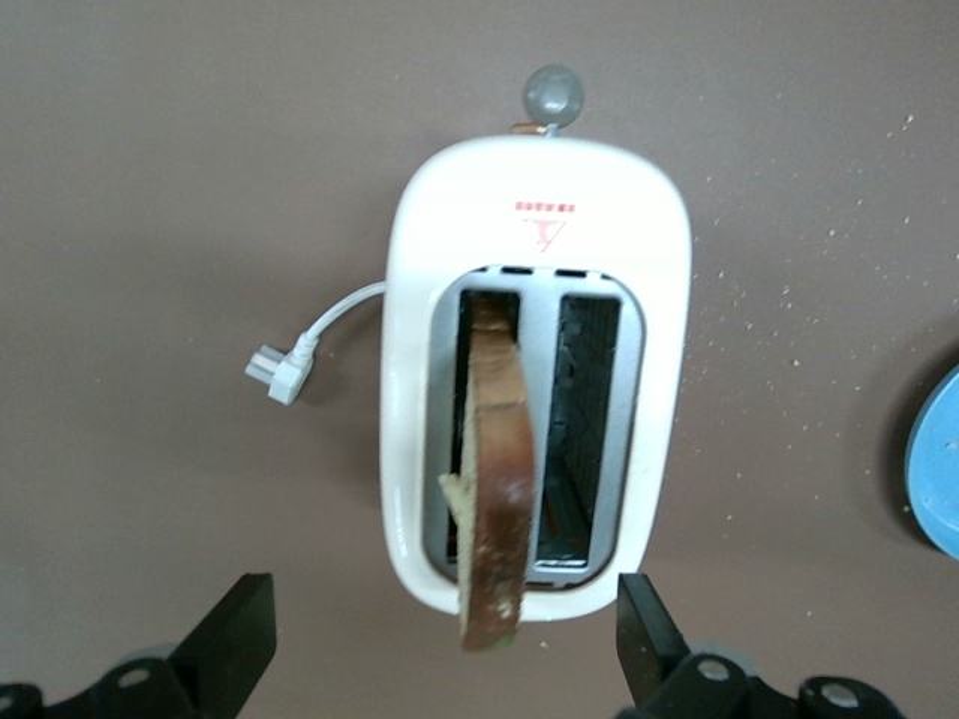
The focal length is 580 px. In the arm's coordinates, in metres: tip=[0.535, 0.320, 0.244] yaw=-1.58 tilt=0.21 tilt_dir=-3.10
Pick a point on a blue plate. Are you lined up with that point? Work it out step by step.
Blue plate: at (934, 442)
Spot straight below the gripper: (454, 503)
Error right in the image ≈ 0.341 m
Error up in the image ≈ -0.074 m, after correcting for the viewing angle (in raw pixels, the point is above the landing spot)
Image right, in the arm's axes = (cos(yaw), sin(yaw)) = (cos(-1.58), sin(-1.58)) = (-0.009, -1.000)
Image up, in the arm's axes = (-sin(yaw), cos(yaw)) = (1.000, -0.009)
Move = error right * image right + error up * image up = 0.341 * (-0.009, -1.000) + (-0.074) * (1.000, -0.009) = (-0.077, -0.340) m
Goal = tip + move = (0.535, 0.320) + (-0.077, -0.340) = (0.458, -0.020) m
Length of the move = sqrt((-0.077)^2 + (-0.340)^2) = 0.349 m
Lined up (within 0.02 m)? 0.349 >= 0.02, so no
